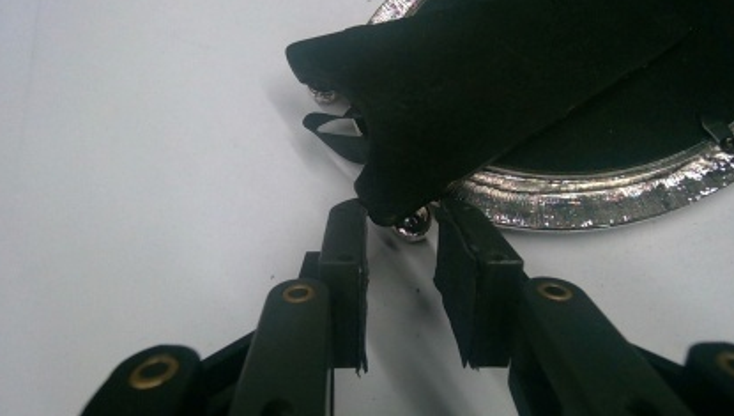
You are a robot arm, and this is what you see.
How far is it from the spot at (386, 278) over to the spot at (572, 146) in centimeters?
6.8 cm
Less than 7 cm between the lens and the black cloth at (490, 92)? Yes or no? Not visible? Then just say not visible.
no
